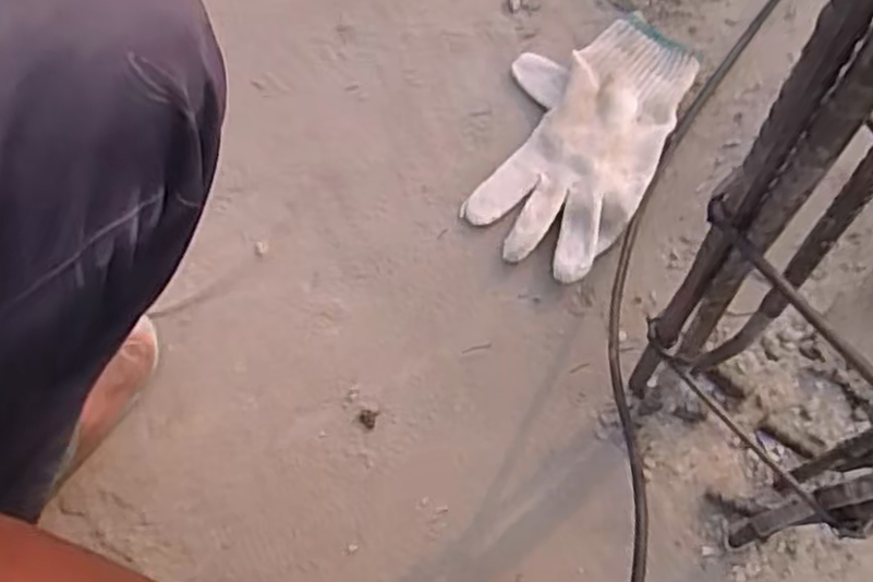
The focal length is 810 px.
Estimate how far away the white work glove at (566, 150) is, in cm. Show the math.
Opposite edges: (627, 18), (521, 262)
Real span ≈ 20.2 cm
Span in the image = √((627 − 521)² + (262 − 18)²) = 266 px
Depth = focal length × real span ÷ span in the image = 810 × 20.2 ÷ 266 = 61.5 cm
